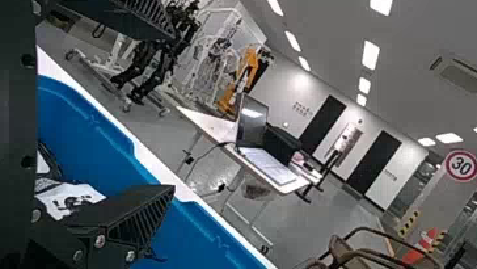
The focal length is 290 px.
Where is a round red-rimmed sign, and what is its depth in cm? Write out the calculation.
Location: (463, 165)
Edge pixels: (457, 178), (467, 153)
Size in the image = sqrt((467 - 457)**2 + (178 - 153)**2) = 27 px
Actual size ~ 41.0 cm
Depth = focal length * actual size / size in the image = 290 * 41.0 / 27 = 440.4 cm
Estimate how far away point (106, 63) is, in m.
3.412
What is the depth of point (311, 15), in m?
5.247
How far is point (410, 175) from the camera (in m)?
8.033
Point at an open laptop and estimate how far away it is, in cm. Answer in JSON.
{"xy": [253, 124], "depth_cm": 132.8}
